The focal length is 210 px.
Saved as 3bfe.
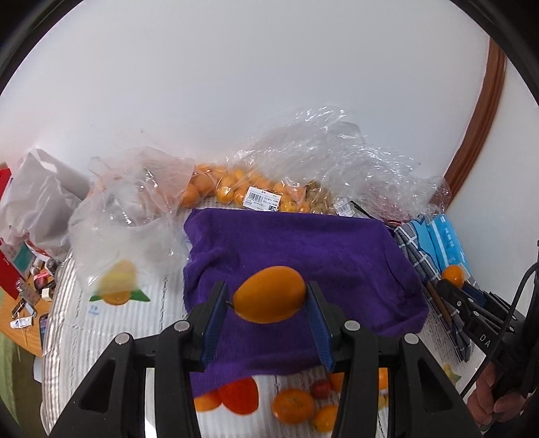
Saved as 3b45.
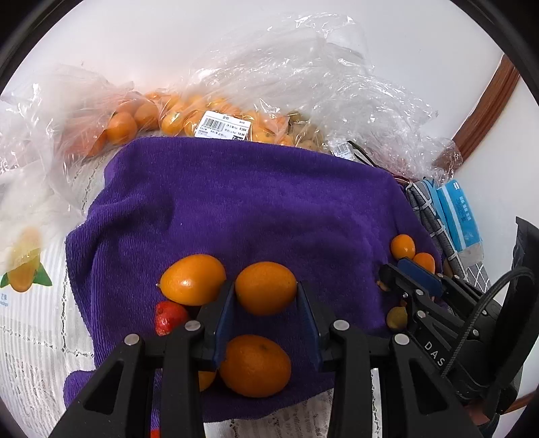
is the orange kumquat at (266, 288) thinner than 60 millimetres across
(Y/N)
Y
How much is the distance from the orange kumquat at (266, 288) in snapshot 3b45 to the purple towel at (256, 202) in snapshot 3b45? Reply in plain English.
Roughly 102 millimetres.
